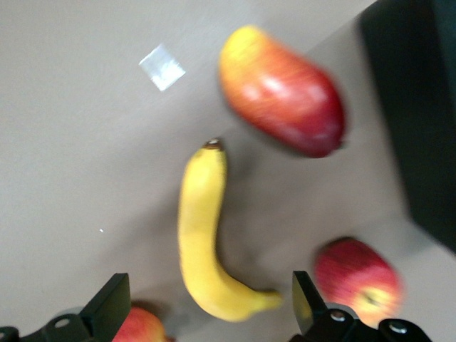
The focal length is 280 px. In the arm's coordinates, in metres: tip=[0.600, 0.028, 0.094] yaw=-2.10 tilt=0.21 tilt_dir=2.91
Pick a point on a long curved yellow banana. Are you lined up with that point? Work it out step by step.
Long curved yellow banana: at (203, 235)
Where the gripper would land: (212, 223)
Error right in the image ~ -0.008 m
Error up in the image ~ -0.010 m
Image right, in the arm's axes = (cos(yaw), sin(yaw)) = (cos(-2.10), sin(-2.10)) = (-0.505, -0.863)
Image up, in the arm's axes = (-sin(yaw), cos(yaw)) = (0.863, -0.505)
Move = error right * image right + error up * image up = -0.008 * (-0.505, -0.863) + (-0.010) * (0.863, -0.505) = (-0.005, 0.012) m
New position = tip + move = (0.600, 0.028) + (-0.005, 0.012) = (0.595, 0.040) m
Distance to move = sqrt((-0.005)**2 + 0.012**2) = 0.013 m
Lined up (within 0.02 m)? 0.013 < 0.02, so yes
